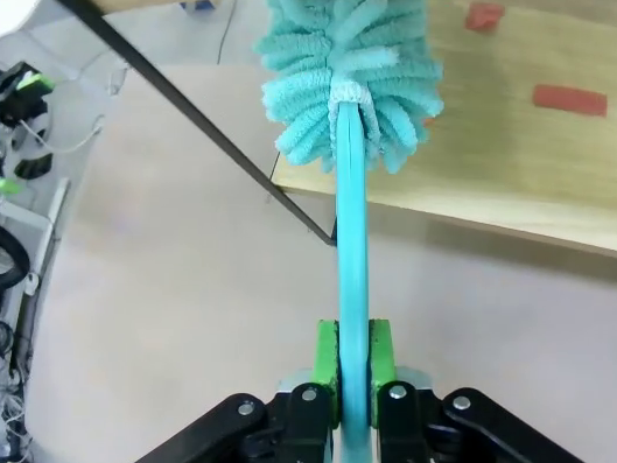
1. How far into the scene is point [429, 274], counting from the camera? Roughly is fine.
Around 38 cm.
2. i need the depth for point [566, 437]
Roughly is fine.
Close to 30 cm.
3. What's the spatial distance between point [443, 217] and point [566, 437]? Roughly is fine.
The distance is about 26 cm.
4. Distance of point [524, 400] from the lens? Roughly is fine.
Somewhere near 33 cm.
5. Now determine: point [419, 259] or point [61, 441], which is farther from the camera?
The more distant is point [61, 441].
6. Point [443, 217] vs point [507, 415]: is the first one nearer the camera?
nope
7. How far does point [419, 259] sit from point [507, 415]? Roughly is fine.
Around 31 cm.
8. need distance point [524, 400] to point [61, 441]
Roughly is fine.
Best guess: 58 cm.
